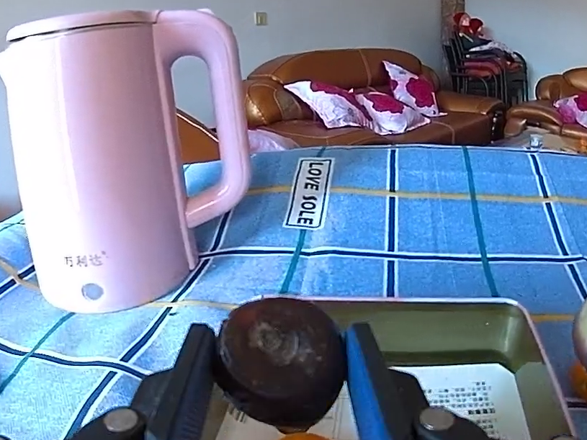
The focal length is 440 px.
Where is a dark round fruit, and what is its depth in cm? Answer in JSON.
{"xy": [281, 364], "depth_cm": 10.8}
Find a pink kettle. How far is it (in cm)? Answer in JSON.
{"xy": [109, 211], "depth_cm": 29.3}
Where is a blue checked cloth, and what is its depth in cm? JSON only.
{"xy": [418, 221], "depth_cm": 37.3}
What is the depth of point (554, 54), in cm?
331.8
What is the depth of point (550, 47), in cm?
333.0
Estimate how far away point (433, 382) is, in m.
0.220
